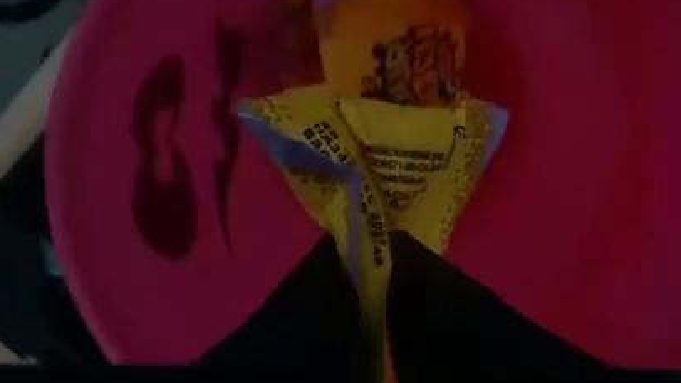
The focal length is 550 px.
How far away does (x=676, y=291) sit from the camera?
0.406 feet

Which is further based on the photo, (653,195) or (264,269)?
(264,269)

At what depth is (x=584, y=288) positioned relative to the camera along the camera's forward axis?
0.148 m

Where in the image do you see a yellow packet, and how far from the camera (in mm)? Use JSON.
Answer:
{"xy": [379, 167], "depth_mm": 101}

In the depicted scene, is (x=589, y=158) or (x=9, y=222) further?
(x=9, y=222)

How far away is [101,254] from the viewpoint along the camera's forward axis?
0.410ft

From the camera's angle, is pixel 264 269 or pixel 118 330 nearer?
pixel 118 330

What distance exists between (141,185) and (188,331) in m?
0.040

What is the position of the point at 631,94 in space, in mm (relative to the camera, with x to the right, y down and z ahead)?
(71, -24, 134)

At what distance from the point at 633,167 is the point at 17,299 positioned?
0.240 metres

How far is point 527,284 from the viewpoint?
16.2cm

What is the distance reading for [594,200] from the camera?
0.505 feet

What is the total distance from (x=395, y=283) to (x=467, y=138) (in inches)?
1.29

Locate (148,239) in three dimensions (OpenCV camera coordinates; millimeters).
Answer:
(-50, 12, 141)

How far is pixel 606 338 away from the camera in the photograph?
13.6cm

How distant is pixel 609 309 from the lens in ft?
0.461

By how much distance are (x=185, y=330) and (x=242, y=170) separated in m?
0.062

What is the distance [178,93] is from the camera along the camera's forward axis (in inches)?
5.78
